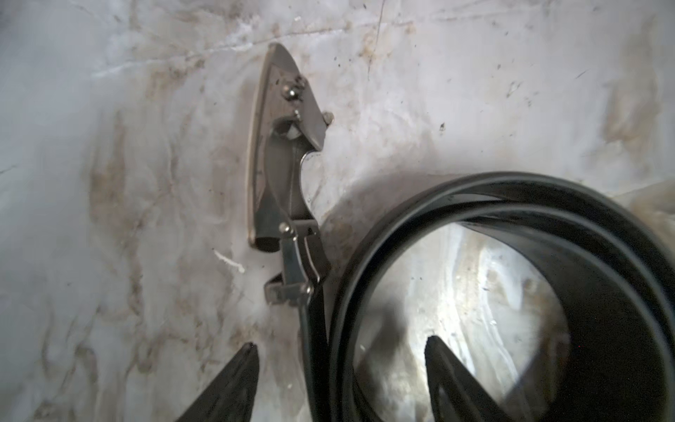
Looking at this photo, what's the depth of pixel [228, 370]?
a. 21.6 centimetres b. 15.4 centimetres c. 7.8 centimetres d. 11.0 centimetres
c
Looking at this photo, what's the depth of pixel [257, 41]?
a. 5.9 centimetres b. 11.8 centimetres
b
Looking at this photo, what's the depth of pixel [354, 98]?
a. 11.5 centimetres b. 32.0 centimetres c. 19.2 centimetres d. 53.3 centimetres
a
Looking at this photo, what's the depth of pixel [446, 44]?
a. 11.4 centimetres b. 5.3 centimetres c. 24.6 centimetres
a
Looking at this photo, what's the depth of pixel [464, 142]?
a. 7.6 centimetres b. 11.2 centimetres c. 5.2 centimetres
b
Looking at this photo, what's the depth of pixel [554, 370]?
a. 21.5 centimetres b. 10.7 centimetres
b
